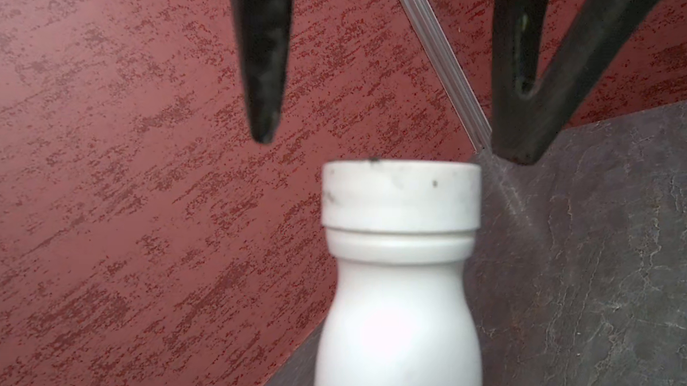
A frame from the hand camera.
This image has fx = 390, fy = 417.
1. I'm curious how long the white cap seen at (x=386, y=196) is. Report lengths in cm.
2.9 cm
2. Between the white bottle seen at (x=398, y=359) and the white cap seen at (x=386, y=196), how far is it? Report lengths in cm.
2.6 cm
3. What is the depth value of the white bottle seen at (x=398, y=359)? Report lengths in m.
0.067 m
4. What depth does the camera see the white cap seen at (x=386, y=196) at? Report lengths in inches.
2.6 in
